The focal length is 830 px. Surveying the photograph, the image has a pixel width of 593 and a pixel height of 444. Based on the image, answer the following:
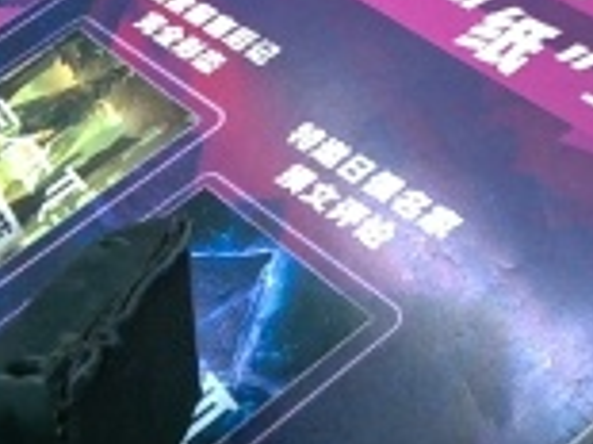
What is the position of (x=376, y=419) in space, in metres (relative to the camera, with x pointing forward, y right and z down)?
(0.105, 0.010, 0.025)

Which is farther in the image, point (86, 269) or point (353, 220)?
point (353, 220)

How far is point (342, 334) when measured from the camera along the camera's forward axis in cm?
11.2

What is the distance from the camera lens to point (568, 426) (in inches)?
3.82

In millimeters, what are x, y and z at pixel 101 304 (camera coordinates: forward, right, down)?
(78, -17, 7)

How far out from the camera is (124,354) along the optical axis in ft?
0.250

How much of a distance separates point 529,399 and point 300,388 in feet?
0.097

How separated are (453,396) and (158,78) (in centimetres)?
7.5

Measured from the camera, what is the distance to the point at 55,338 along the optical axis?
0.234ft

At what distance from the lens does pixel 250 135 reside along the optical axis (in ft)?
0.434

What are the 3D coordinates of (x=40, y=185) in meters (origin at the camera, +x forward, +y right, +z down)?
(0.140, -0.041, -0.006)

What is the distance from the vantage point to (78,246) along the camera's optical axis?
11.9 cm

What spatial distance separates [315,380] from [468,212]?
0.031 m

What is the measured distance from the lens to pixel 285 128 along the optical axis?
0.131m

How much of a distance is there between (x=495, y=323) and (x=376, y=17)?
0.190 feet

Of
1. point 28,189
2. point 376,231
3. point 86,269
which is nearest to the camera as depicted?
point 86,269

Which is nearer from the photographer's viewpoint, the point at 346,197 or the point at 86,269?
the point at 86,269

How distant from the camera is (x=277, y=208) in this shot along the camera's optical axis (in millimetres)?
124

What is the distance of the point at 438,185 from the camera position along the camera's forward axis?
118 millimetres

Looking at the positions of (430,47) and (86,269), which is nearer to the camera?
(86,269)

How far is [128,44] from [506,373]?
89 millimetres

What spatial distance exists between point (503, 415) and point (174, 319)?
0.138ft

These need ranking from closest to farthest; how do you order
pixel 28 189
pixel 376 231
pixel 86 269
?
pixel 86 269 < pixel 376 231 < pixel 28 189
